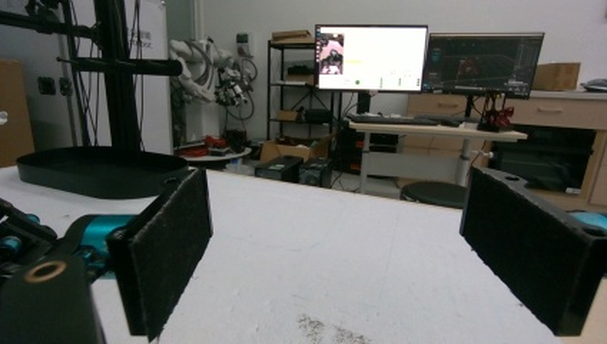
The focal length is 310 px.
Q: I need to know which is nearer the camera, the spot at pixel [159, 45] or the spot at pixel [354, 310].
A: the spot at pixel [354, 310]
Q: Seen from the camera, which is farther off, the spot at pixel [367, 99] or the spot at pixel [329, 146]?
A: the spot at pixel [329, 146]
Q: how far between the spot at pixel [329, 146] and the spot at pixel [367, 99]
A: 1.14 m
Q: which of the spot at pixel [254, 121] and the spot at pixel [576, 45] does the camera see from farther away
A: the spot at pixel [254, 121]
